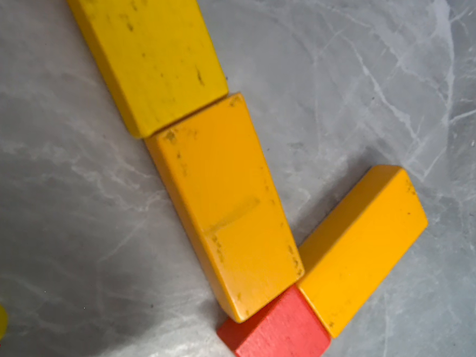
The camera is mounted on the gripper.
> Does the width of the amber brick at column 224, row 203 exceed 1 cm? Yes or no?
yes
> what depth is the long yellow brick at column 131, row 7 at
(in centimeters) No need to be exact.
The camera is 9 cm from the long yellow brick at column 131, row 7.
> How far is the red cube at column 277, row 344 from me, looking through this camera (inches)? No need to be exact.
Maybe 5 in.
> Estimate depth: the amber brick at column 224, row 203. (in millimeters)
The camera is 109 mm from the amber brick at column 224, row 203.
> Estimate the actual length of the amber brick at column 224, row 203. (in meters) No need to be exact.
0.06 m or so.
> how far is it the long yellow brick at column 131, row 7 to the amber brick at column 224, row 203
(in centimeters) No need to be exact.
approx 5 cm
